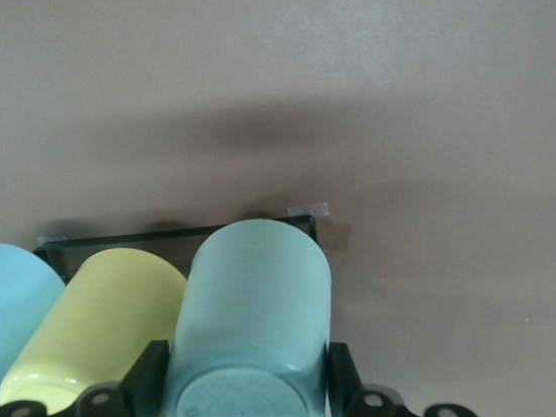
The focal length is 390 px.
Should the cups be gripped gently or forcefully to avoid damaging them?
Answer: Gently
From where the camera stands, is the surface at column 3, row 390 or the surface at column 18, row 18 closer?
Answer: The surface at column 3, row 390.
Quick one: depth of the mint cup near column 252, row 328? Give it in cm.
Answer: About 13.3 cm.
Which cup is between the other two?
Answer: The yellow cup is between the light blue cup and the mint cup.
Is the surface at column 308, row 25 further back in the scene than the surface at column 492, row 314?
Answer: Nope.
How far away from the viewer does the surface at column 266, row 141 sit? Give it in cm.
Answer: About 27.8 cm.
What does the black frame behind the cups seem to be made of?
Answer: Plastic or coated metal
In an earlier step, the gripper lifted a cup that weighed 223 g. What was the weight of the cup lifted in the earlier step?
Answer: The cup lifted earlier weighed 223 g.
